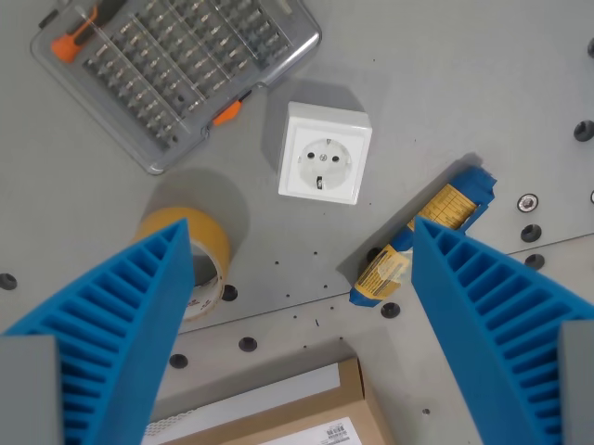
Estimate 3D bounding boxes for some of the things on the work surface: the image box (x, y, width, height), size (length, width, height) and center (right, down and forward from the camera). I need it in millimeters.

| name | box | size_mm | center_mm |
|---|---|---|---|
| white power socket | [278, 102, 94, 103] | [62, 61, 50] | [19, -56, 432] |

